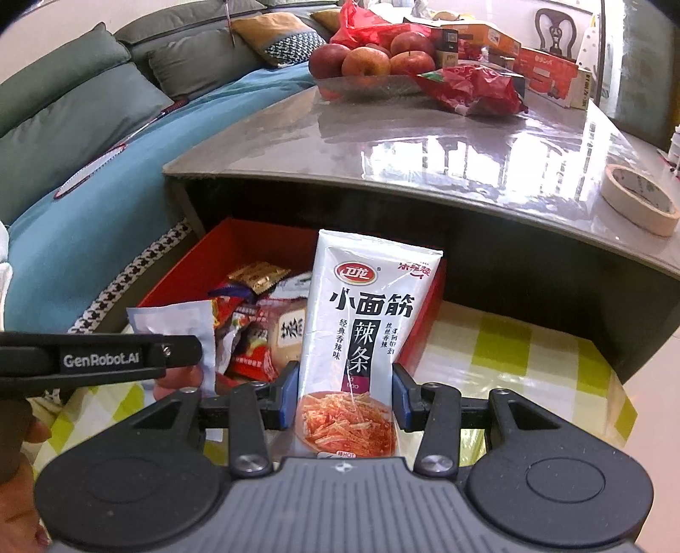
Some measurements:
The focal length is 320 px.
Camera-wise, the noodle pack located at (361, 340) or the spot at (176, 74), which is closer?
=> the noodle pack located at (361, 340)
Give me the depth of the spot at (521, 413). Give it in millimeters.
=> 76 millimeters
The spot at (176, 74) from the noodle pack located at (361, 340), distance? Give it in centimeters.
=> 126.0 centimeters
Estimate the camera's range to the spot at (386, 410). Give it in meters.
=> 0.125 meters
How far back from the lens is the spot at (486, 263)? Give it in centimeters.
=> 26.1 centimeters
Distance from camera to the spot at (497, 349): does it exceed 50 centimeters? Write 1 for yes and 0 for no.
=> 0
